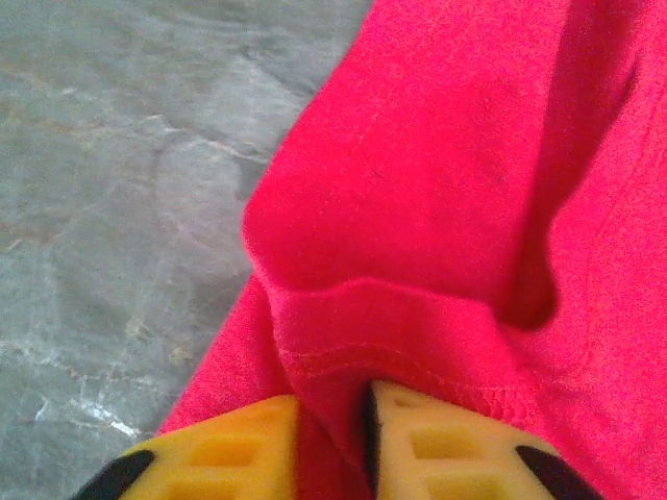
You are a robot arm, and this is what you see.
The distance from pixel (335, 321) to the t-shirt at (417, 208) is 2.9 cm.
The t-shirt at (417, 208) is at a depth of 8.7 cm.
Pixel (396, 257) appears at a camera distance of 8.8 cm.
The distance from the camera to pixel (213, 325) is 9.4 cm.
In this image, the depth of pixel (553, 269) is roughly 8.6 cm.
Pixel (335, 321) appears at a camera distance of 8.2 cm.
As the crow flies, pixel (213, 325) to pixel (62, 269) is 3.5 cm.
